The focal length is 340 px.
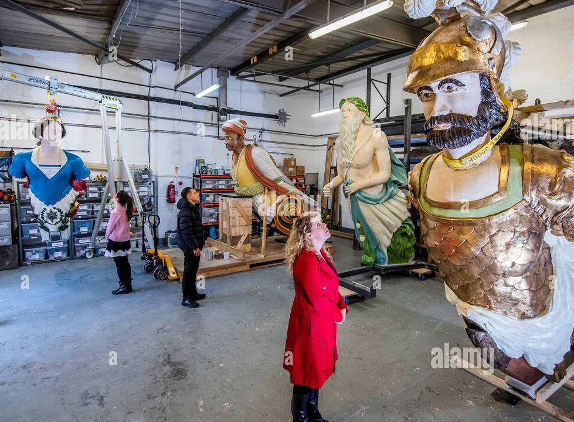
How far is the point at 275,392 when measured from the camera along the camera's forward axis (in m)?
2.48

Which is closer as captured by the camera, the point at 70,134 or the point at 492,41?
the point at 492,41

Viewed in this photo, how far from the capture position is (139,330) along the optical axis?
354 centimetres

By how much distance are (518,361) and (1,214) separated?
7.73 m

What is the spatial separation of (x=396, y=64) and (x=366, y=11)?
178 inches

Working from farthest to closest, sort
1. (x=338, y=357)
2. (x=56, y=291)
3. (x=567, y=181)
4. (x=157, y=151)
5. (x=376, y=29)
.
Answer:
1. (x=157, y=151)
2. (x=376, y=29)
3. (x=56, y=291)
4. (x=338, y=357)
5. (x=567, y=181)

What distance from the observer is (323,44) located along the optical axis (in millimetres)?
7666

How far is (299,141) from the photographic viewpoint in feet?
36.4

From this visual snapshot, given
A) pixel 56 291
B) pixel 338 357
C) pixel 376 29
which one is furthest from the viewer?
pixel 376 29

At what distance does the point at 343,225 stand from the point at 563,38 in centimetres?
625

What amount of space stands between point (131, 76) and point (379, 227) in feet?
22.5

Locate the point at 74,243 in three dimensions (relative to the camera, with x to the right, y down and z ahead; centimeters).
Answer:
(-419, 66, 675)

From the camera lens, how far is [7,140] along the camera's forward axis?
688cm

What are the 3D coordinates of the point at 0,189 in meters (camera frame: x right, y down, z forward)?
(-5.46, -0.39, 6.63)

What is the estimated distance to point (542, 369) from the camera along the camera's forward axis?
1902mm

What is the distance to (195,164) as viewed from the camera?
9125 millimetres

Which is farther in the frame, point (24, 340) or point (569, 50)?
point (569, 50)

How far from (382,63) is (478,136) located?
7735mm

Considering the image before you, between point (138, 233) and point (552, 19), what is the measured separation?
883cm

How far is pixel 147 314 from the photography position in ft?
13.0

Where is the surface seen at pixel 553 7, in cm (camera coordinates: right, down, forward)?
(419, -317, 558)

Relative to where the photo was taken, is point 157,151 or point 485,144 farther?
point 157,151

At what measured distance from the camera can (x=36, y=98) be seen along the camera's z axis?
713 centimetres
